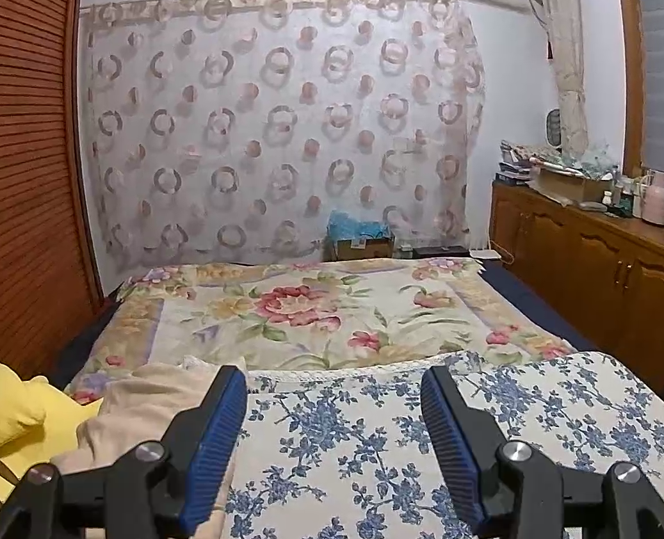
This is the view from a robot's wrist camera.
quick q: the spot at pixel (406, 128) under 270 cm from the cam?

yes

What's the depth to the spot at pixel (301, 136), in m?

2.010 m

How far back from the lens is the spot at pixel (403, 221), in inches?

87.6 in

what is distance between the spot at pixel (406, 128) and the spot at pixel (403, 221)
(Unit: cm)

53.0 cm

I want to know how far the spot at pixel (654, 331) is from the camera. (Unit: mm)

1105 mm

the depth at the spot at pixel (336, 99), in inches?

77.5 in

